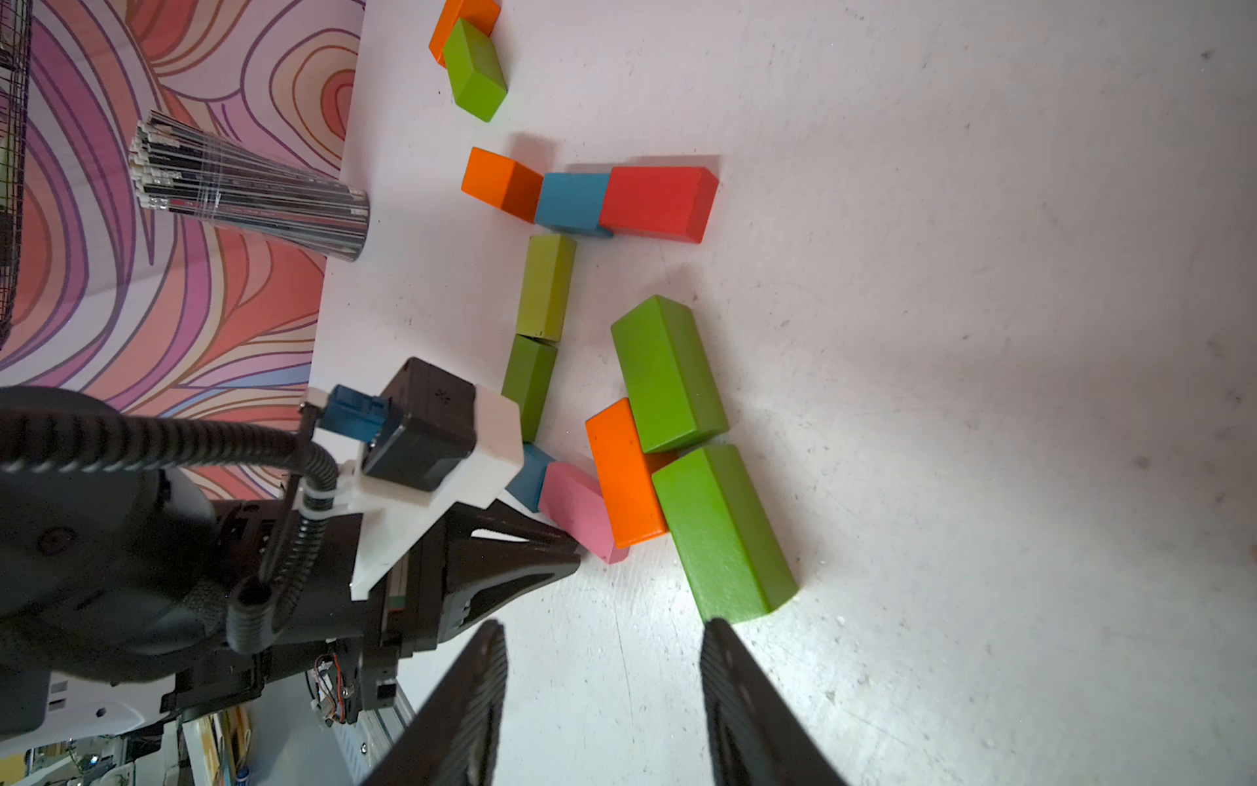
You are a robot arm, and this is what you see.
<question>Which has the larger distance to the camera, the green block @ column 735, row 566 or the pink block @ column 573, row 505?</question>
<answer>the pink block</answer>
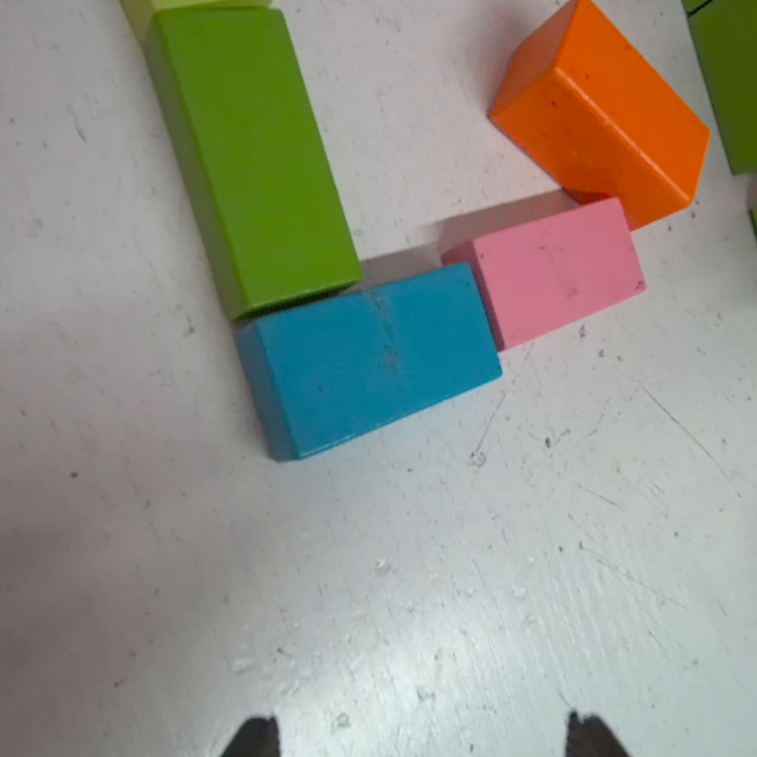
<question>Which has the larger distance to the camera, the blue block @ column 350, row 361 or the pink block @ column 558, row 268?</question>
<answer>the pink block</answer>
